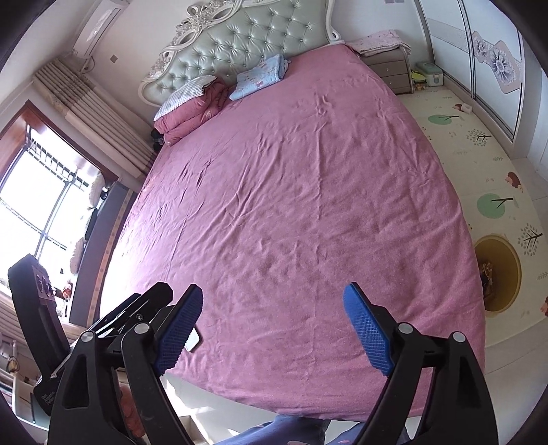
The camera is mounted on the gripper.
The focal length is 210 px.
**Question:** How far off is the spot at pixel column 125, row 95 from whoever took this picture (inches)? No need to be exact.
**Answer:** The camera is 65in from the spot at pixel column 125, row 95.

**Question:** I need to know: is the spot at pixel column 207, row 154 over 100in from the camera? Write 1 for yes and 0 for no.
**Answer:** 0

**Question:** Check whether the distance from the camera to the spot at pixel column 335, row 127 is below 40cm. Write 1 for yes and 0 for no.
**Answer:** 0

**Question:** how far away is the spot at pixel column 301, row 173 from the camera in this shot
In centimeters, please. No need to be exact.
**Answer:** Depth: 66cm.

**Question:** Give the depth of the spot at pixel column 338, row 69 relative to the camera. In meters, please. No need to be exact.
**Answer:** Approximately 0.92m.

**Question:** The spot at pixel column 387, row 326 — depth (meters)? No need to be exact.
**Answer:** Roughly 0.08m from the viewpoint.

